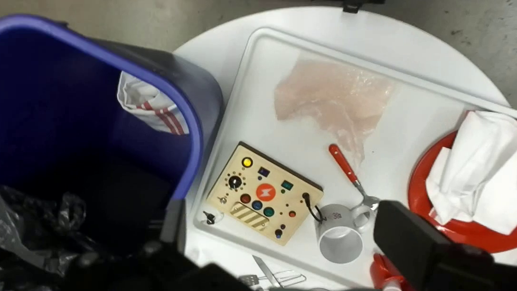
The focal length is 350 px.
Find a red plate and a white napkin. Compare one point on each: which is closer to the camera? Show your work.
Red plate: at (469, 233), depth ≈ 65.1 cm
White napkin: at (471, 181), depth ≈ 58.5 cm
Compare the depths: 58.5 < 65.1
Closer: white napkin
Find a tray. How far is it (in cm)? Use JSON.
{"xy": [427, 106], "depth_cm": 62.6}
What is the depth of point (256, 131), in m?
0.713
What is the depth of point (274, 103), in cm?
68.3
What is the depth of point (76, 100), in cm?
58.9
